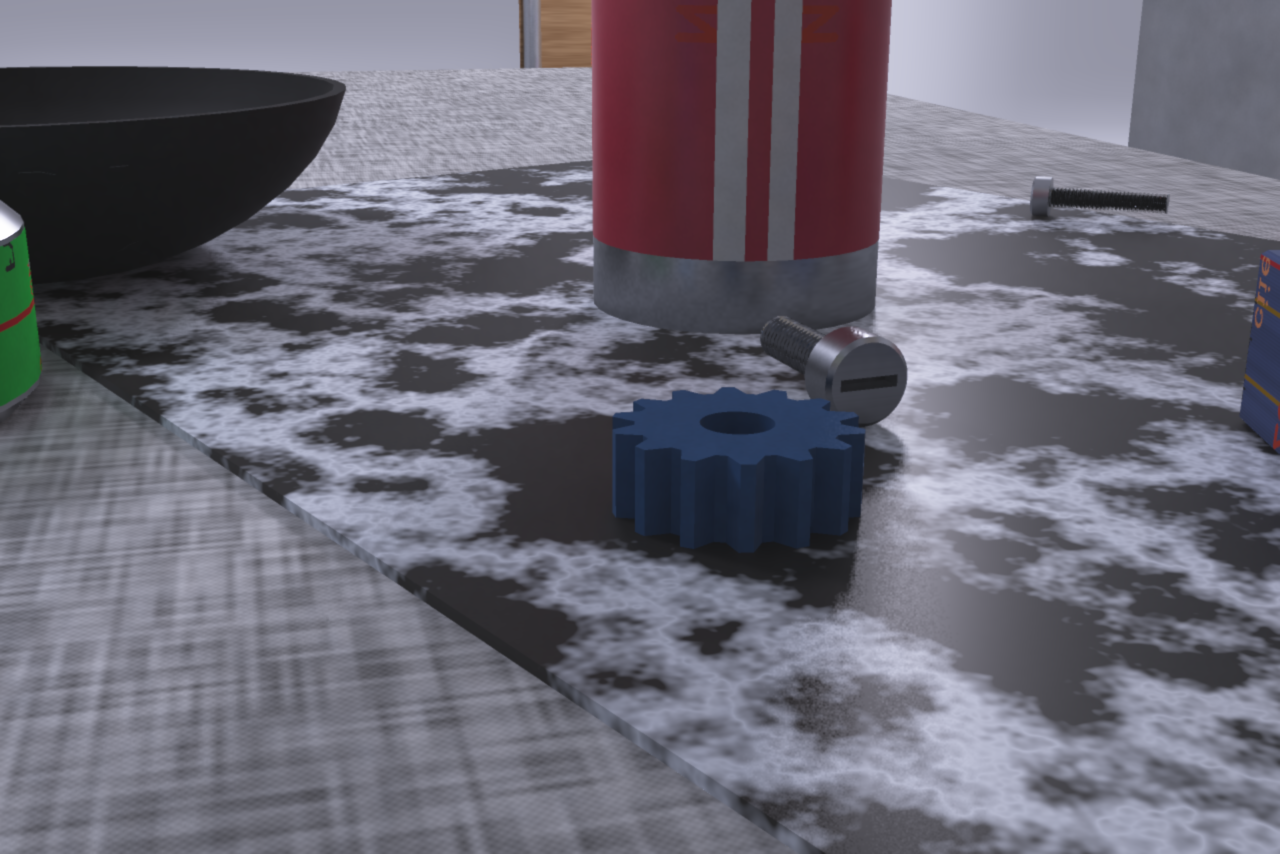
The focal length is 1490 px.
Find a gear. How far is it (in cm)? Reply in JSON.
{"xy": [735, 472], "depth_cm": 19.0}
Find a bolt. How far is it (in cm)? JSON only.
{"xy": [1090, 199], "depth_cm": 42.8}
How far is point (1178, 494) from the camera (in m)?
0.213
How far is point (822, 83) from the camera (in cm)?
28.9
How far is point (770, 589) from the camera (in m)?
0.181
